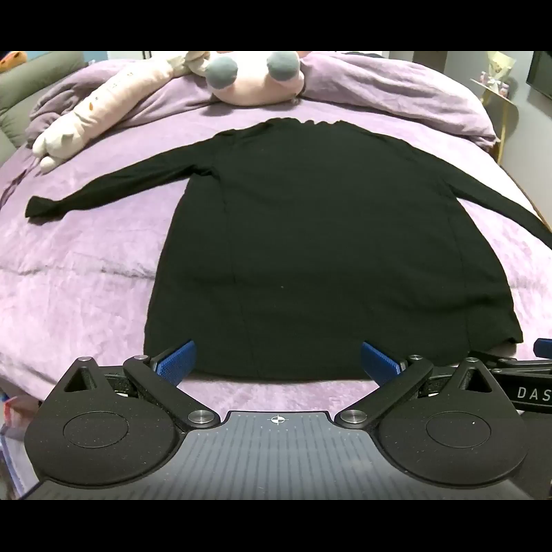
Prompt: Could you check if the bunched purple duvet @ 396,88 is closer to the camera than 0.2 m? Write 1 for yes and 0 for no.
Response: 0

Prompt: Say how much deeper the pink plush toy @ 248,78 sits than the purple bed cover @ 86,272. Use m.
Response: 0.273

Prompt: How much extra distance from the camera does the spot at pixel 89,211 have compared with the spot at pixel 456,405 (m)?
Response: 0.301

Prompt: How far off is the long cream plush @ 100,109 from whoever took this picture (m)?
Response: 0.499

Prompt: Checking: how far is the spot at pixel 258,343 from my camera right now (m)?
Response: 0.238

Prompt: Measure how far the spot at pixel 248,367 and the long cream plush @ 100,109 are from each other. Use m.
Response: 0.808

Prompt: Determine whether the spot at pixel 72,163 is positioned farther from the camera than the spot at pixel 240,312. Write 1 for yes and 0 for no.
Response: 1

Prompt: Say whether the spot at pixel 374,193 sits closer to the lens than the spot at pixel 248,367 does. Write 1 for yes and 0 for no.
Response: 0

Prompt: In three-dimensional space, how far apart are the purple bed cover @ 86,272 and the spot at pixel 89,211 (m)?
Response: 0.146

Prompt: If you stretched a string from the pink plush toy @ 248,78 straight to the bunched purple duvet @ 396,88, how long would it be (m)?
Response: 0.437

